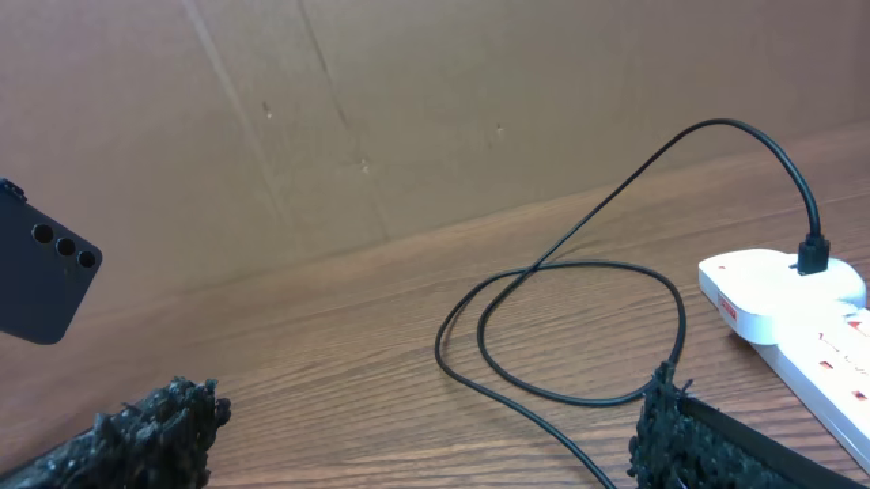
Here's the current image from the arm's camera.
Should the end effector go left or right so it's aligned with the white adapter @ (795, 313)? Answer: right
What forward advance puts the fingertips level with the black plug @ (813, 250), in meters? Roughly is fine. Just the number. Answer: 0.16
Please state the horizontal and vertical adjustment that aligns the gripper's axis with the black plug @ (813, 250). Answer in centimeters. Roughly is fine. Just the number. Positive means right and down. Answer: +23, +4
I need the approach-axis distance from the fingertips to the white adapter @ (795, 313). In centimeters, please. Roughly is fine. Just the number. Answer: 15
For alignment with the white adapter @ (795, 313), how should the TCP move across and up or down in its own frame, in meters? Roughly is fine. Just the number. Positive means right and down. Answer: +0.22, +0.07
